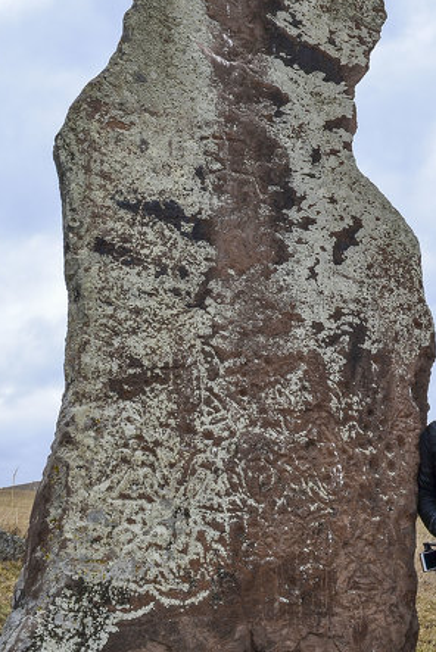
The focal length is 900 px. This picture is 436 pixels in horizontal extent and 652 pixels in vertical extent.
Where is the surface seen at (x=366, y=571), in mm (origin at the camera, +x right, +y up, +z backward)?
(687, -1130, -4273)

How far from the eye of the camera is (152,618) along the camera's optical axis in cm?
371

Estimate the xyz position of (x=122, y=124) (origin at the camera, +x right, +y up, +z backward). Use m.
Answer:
(-0.46, 0.97, -4.23)

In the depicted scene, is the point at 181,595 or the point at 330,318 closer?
the point at 181,595

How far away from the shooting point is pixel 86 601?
11.9ft

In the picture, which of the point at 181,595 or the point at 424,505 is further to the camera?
the point at 424,505

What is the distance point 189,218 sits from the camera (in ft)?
14.0

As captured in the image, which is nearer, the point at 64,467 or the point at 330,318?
the point at 64,467

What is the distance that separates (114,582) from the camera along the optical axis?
3679 mm

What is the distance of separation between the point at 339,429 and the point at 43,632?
1608 millimetres

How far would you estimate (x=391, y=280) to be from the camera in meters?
4.69

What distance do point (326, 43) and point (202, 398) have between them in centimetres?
229

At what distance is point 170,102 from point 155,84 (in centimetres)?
11

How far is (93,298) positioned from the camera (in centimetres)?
394

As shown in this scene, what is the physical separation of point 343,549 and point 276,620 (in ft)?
1.53

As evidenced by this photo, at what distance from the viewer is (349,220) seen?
4.69 m

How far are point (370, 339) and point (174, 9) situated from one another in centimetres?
200

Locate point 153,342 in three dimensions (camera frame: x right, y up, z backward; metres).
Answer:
(-0.28, -0.07, -4.00)

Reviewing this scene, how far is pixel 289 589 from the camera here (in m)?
4.05

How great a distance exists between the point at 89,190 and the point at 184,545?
1605mm

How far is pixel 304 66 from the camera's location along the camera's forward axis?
4.91 metres
